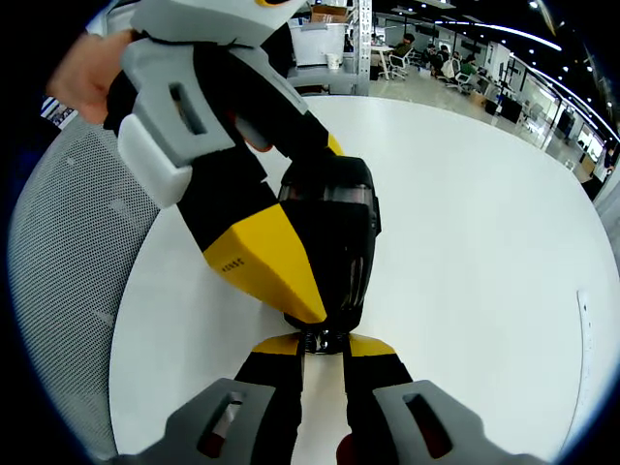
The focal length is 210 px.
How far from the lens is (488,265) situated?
0.454 ft

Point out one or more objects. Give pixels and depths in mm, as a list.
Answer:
- tape measure (329, 233): 77 mm

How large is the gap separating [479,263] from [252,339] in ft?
0.638

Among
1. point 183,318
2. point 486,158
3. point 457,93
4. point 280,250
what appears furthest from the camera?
point 457,93

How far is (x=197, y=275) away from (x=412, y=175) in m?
0.237

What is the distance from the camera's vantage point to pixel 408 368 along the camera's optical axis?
106 millimetres

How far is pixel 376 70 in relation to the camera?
3075mm

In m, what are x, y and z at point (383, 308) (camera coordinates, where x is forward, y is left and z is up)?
(0.131, -0.045, -0.049)

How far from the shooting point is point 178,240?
0.176 meters

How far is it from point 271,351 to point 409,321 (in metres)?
0.094

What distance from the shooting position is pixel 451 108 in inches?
89.32

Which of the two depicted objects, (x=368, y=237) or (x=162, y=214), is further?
(x=162, y=214)

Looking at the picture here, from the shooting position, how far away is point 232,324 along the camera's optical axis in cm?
13.0

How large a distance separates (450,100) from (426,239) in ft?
13.507

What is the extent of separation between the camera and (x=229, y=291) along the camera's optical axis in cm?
14.5

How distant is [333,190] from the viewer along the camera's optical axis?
8.0 cm

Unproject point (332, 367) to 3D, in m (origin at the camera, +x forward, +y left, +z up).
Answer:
(0.112, -0.009, -0.082)
